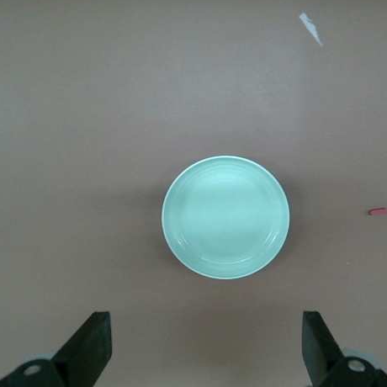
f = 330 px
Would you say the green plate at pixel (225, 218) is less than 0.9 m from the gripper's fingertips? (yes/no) Yes.
